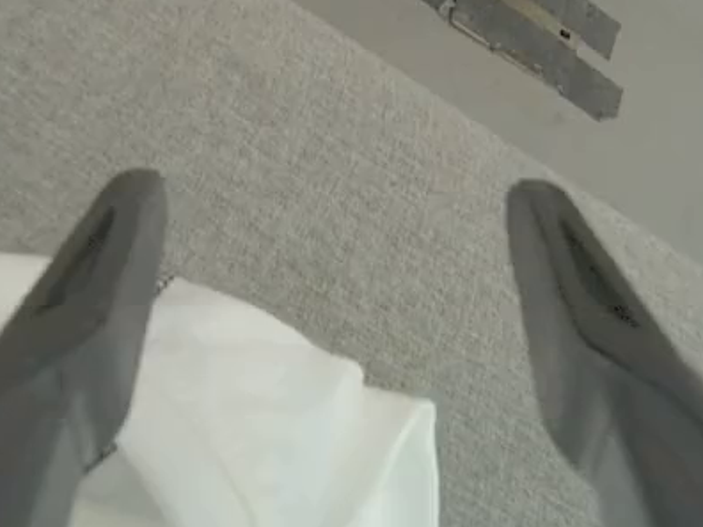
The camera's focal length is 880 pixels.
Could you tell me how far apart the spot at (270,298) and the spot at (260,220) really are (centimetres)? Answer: 1.7 centimetres.
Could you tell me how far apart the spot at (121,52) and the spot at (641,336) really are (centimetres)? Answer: 12.7 centimetres.
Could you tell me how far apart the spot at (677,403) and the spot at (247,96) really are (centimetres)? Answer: 12.9 centimetres.
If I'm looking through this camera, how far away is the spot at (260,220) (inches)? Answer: 7.1 inches.
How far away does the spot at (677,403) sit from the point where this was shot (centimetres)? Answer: 8.2 centimetres.
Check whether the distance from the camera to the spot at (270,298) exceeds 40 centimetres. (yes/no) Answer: No.
